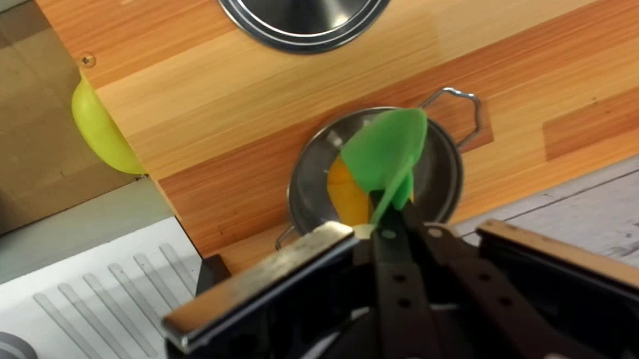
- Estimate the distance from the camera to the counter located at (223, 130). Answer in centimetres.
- roughly 23.5 centimeters
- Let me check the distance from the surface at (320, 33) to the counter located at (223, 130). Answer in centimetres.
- roughly 7.9 centimeters
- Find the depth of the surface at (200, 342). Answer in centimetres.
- roughly 8.2 centimeters
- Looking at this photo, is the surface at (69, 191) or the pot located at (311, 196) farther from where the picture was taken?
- the surface at (69, 191)
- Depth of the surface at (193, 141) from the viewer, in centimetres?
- roughly 23.6 centimeters
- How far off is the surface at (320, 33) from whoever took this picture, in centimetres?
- roughly 21.2 centimeters
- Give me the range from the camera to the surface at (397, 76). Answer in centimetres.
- roughly 22.9 centimeters
